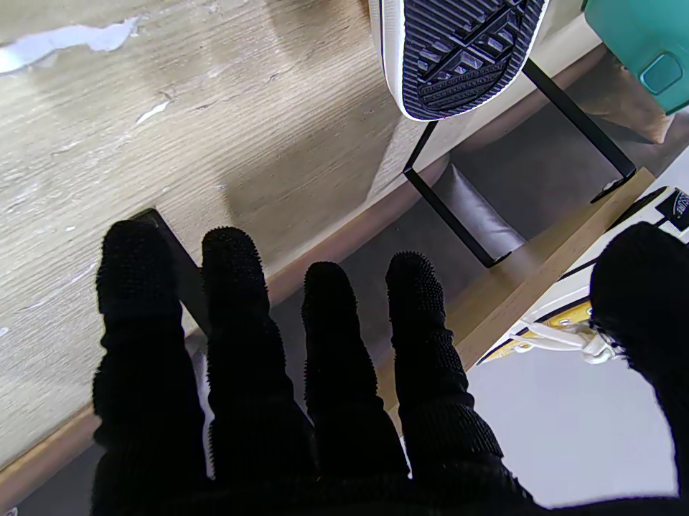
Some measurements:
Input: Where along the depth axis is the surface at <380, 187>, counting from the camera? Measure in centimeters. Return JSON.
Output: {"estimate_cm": 46}
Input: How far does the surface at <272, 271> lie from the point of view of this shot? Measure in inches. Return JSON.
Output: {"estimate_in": 17}
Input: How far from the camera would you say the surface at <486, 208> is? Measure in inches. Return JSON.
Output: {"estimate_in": 21}
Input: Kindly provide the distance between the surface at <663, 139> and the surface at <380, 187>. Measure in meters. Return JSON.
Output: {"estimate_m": 0.49}
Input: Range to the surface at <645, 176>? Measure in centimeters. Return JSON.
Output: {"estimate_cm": 28}
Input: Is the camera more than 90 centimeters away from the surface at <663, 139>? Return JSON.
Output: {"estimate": false}
